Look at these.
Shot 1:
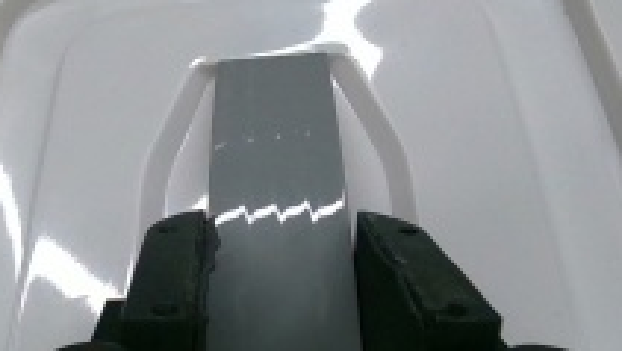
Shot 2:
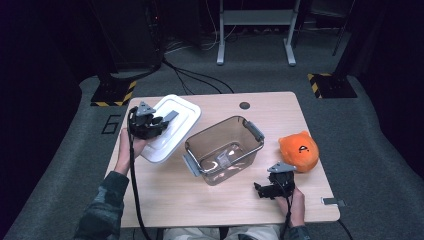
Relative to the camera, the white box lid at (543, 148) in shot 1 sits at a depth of 5.1 in.
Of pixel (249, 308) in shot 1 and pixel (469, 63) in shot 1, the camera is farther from pixel (469, 63) in shot 1.
